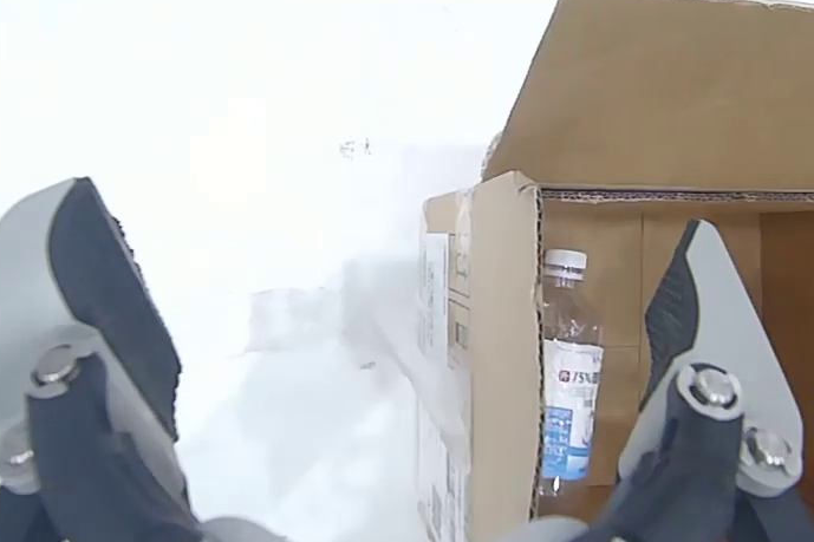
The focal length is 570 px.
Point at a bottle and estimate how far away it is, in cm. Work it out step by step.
Position in the image: (572, 333)
Opposite edges: (569, 483), (574, 250)
Apparent size = √((574 − 569)² + (483 − 250)²) = 233 px
Real size ≈ 16.0 cm
Distance from the camera = focal length × real size ÷ apparent size = 570 × 16.0 ÷ 233 = 39.1 cm
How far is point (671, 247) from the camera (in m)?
0.469
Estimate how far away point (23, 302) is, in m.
0.086
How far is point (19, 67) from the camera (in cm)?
40.4
